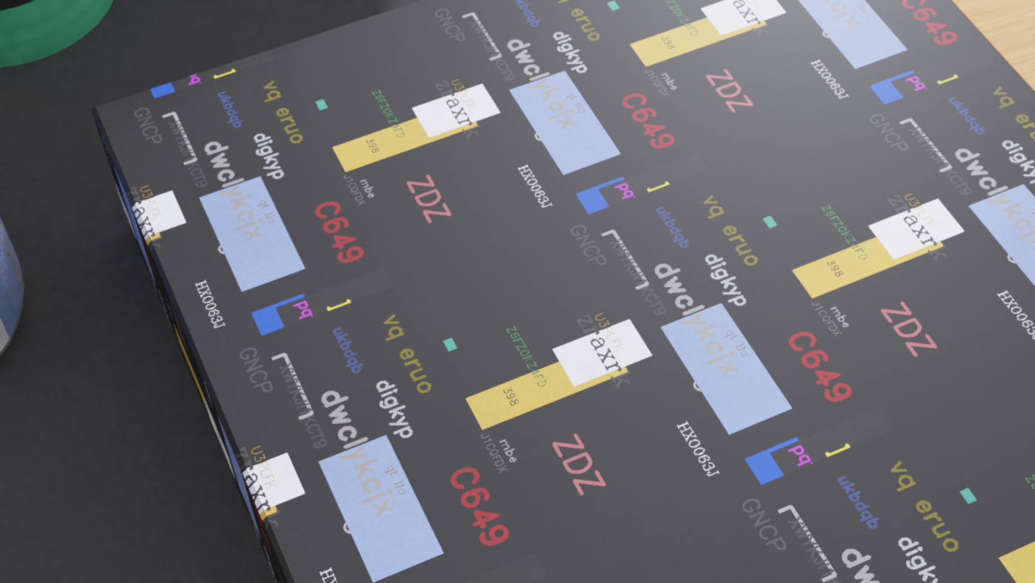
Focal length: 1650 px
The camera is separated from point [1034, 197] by 11in.
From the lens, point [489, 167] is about 11in away.
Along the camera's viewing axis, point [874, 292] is 10in out.
